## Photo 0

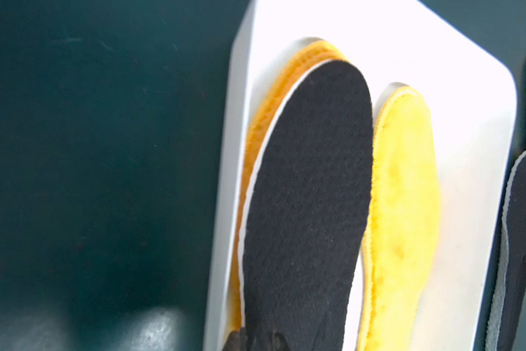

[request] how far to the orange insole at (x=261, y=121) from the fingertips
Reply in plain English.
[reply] From the fingertips, the distance to the orange insole at (x=261, y=121) comes to 8.5 cm.
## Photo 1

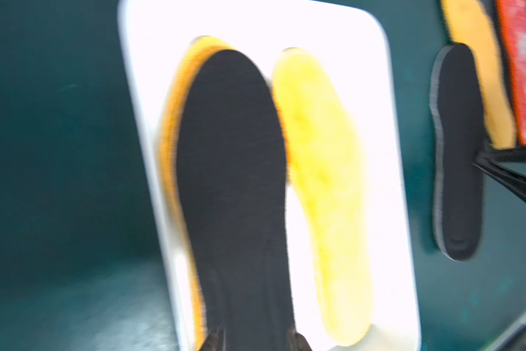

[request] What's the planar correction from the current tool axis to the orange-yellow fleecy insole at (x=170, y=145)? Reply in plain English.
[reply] In the plane perpendicular to the gripper's axis, the tool must move to align with the orange-yellow fleecy insole at (x=170, y=145) by 5.3 cm to the left and 5.1 cm up.
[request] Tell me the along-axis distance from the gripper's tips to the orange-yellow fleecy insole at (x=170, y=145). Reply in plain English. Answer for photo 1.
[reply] Along where the gripper points, the separation between its tips and the orange-yellow fleecy insole at (x=170, y=145) is 8.7 cm.
